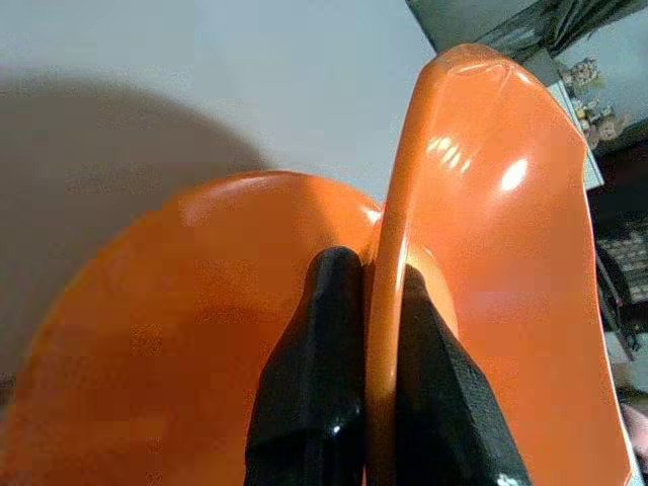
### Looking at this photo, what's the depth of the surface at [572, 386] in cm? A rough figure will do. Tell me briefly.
Roughly 19 cm.

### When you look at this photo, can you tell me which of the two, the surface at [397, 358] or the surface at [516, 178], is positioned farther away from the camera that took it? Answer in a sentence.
The more distant is the surface at [516, 178].

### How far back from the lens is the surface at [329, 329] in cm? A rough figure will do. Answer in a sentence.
The camera is 6 cm from the surface at [329, 329].

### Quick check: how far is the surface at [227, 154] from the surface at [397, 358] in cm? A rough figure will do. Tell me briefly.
~13 cm

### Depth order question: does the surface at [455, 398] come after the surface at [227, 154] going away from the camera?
no

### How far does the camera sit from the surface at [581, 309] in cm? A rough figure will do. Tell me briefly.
Maybe 19 cm.

